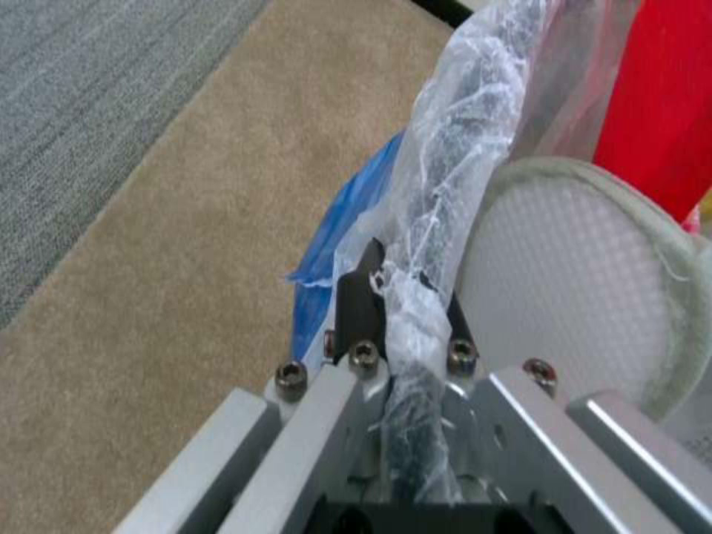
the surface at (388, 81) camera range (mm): 736
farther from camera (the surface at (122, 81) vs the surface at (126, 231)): surface at (122, 81)
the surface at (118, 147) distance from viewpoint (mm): 481
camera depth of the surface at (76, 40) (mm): 539
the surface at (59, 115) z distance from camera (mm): 476
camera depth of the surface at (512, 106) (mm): 102
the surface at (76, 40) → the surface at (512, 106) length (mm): 676
